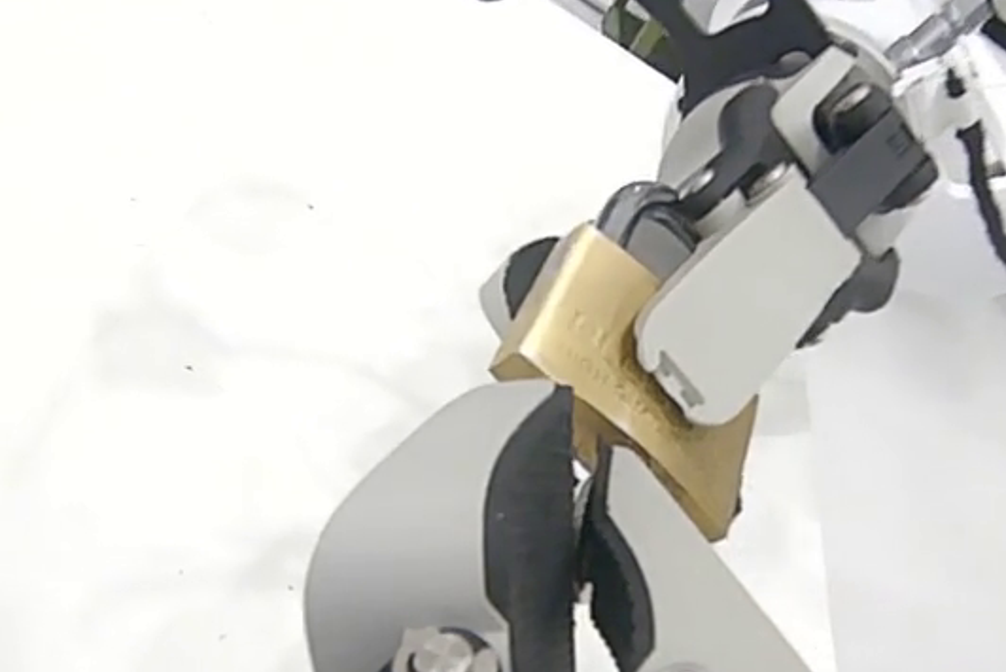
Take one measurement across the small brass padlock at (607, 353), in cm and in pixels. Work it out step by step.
Actual size ≈ 4.4 cm
Edges: (531, 288), (741, 468)
Apparent size = √((741 − 531)² + (468 − 288)²) = 277 px
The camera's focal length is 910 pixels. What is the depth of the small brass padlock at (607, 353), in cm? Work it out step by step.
Depth = focal length × actual size ÷ apparent size = 910 × 4.4 ÷ 277 = 14.5 cm
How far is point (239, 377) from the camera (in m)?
0.309
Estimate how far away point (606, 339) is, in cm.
13.4
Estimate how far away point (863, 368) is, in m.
2.169
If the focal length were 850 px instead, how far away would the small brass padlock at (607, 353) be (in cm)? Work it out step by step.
Depth = focal length × actual size ÷ apparent size = 850 × 4.4 ÷ 277 = 13.5 cm
